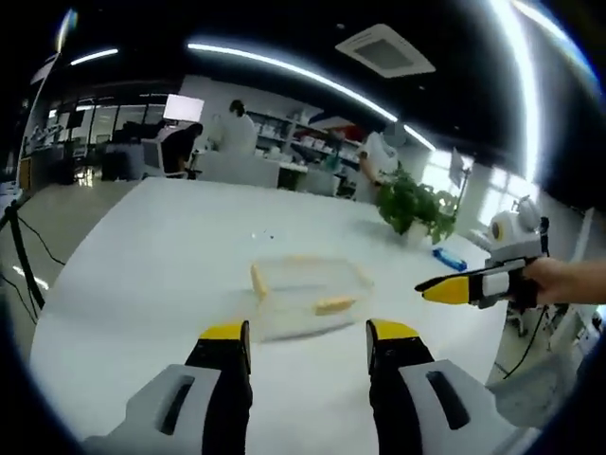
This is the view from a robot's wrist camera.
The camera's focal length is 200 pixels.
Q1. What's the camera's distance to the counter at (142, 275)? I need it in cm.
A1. 25.1 cm, roughly.

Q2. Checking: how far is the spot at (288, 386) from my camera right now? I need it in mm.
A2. The depth is 179 mm.

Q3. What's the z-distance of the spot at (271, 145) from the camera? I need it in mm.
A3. 4522 mm, roughly.

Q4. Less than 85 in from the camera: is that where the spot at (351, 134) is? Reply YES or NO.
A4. NO.

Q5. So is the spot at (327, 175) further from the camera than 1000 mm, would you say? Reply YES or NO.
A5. YES.

